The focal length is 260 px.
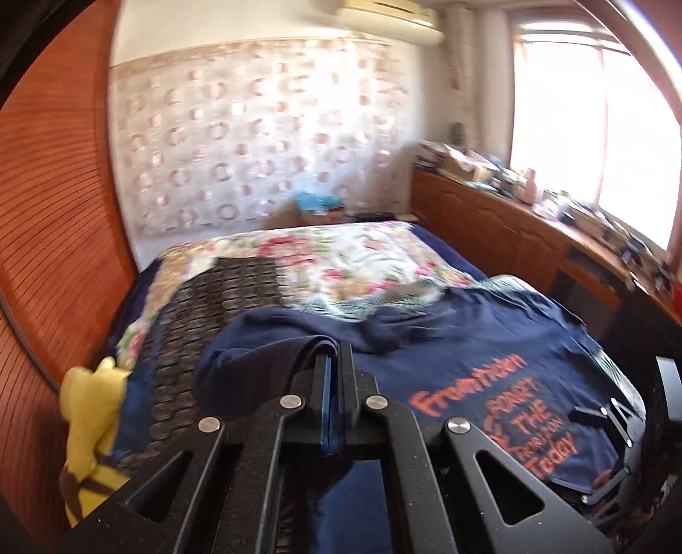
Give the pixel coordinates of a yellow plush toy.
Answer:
(90, 418)

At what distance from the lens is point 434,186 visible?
1.856 meters

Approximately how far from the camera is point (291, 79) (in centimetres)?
142.2

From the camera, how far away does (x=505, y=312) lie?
1.329 ft

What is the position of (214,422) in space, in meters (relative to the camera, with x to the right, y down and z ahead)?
(-0.035, 0.039, 0.064)

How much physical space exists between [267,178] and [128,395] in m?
1.869

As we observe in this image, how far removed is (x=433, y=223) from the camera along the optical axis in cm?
198.4

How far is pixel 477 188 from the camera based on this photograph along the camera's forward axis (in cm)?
148.3

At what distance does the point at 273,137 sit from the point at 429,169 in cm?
125.3

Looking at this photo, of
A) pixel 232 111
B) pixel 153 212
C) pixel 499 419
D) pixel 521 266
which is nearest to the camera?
pixel 499 419

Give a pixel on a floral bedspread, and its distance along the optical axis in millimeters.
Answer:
[341,264], 1089 millimeters

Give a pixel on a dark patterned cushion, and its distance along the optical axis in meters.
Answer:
(222, 298), 0.304 meters

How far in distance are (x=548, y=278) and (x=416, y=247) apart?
31.16 inches

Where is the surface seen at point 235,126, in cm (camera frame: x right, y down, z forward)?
(-69.0, -112.8, 150.3)

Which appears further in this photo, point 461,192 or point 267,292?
point 461,192

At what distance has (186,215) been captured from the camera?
172.3 cm

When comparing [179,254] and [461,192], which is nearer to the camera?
[179,254]

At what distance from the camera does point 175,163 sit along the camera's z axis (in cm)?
149.6

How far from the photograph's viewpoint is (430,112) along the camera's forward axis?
5.965ft

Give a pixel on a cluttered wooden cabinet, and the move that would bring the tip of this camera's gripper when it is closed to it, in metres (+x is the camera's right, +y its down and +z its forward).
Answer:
(533, 230), offset (1.102, -0.352, 1.007)

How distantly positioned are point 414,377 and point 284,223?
1.872 meters
